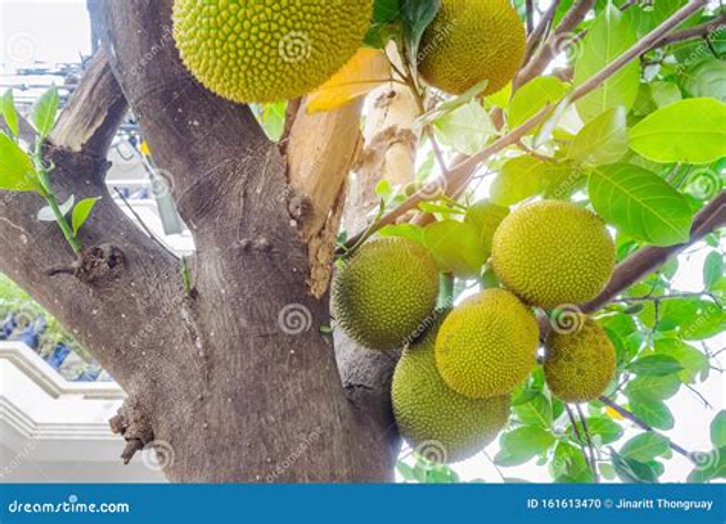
Estimate the actual length of the green leaf at <599, 57>. Tell me briefly.
Answer:
The maximum extent of the green leaf at <599, 57> is roughly 18 centimeters.
What's the z-distance of the cluster of jackfruit at <483, 324> from the camera? Tell me briefly.
Answer:
The z-distance from the camera to the cluster of jackfruit at <483, 324> is 192 centimeters.
To grasp the green leaf at <599, 57>, what opening width is needed? Tell me briefly.
Answer:
Width-wise, the green leaf at <599, 57> comes in at 10 centimeters.
